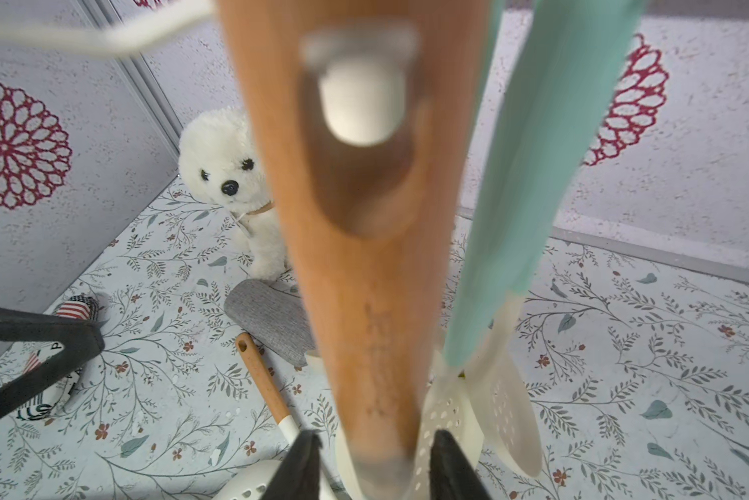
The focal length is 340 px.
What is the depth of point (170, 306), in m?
0.509
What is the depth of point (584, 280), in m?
0.461
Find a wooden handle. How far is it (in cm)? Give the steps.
Position in the image: (245, 346)
Edge pixels: (240, 335), (282, 419)
Apparent span = √((282 − 240)² + (419 − 335)²) = 94 px
Real span ≈ 11.8 cm
Depth = focal length × real span ÷ apparent span = 340 × 11.8 ÷ 94 = 42.7 cm
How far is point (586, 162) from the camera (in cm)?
45.6
